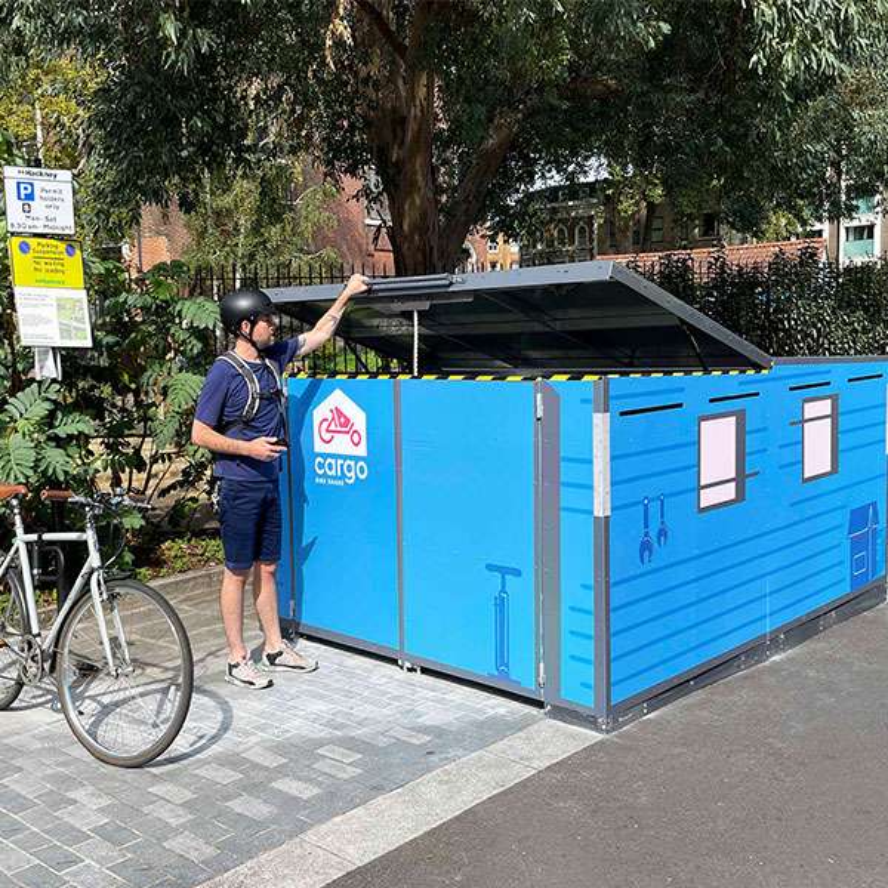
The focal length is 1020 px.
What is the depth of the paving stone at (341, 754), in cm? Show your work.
Edge pixels: (320, 747), (358, 760)
Actual size ≈ 16.0 cm
Apparent size = √((358 - 320)² + (760 - 747)²) = 40 px
Distance from the camera = focal length × actual size / apparent size = 1020 × 16.0 / 40 = 408.0 cm
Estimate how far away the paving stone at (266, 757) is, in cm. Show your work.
Edge pixels: (240, 754), (286, 761)
Actual size ≈ 18.8 cm
Apparent size = √((286 - 240)² + (761 - 754)²) = 47 px
Distance from the camera = focal length × actual size / apparent size = 1020 × 18.8 / 47 = 408.0 cm
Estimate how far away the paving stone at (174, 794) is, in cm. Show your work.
Edge pixels: (152, 786), (190, 799)
Actual size ≈ 15.0 cm
Apparent size = √((190 - 152)² + (799 - 786)²) = 40 px
Distance from the camera = focal length × actual size / apparent size = 1020 × 15.0 / 40 = 382.5 cm
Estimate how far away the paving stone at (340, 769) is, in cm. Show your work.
Edge pixels: (313, 764), (358, 775)
Actual size ≈ 17.8 cm
Apparent size = √((358 - 313)² + (775 - 764)²) = 46 px
Distance from the camera = focal length × actual size / apparent size = 1020 × 17.8 / 46 = 394.7 cm
